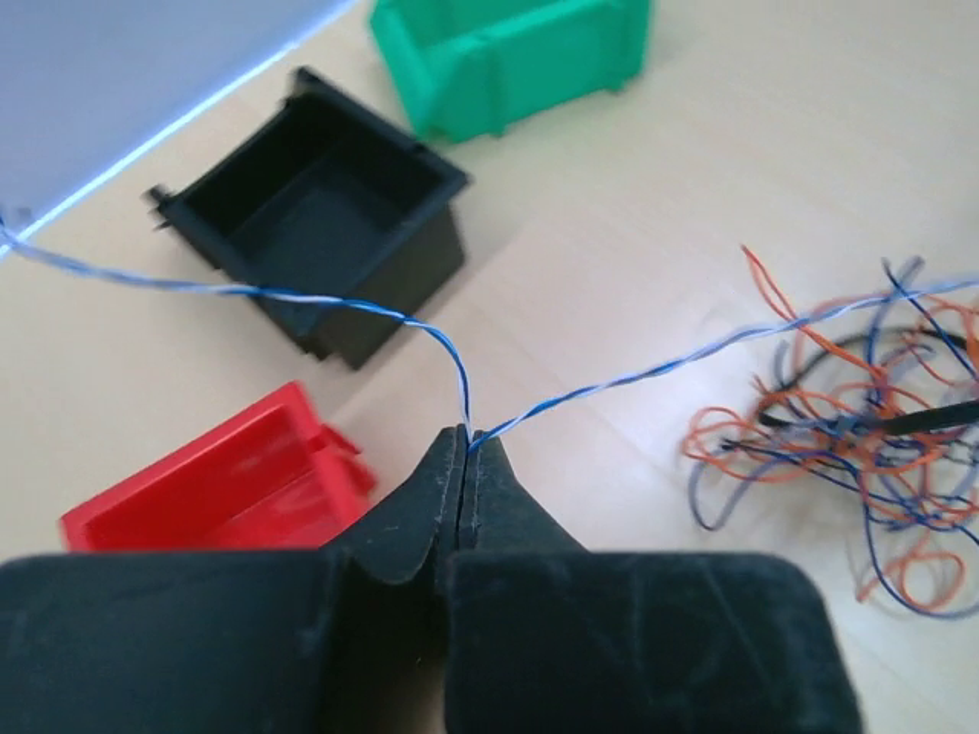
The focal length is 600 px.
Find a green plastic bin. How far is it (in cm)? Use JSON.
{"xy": [478, 64], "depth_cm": 35.2}
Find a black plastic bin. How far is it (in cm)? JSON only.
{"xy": [331, 199], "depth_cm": 40.5}
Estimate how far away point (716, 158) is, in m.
0.386
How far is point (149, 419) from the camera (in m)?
0.360
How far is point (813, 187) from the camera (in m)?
0.369
